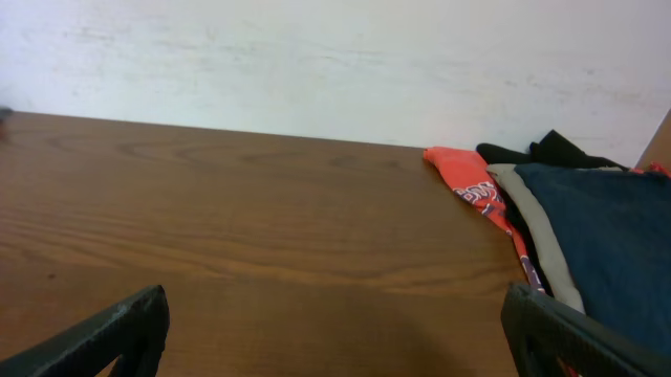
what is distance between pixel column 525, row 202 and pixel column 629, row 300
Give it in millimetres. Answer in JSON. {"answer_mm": 143}
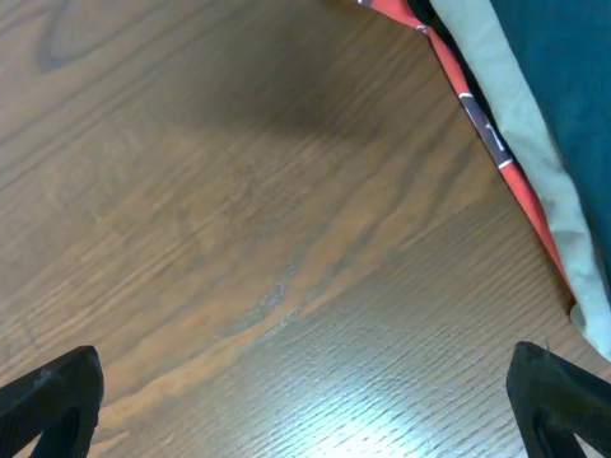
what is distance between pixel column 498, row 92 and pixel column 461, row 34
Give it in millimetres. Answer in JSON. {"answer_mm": 35}
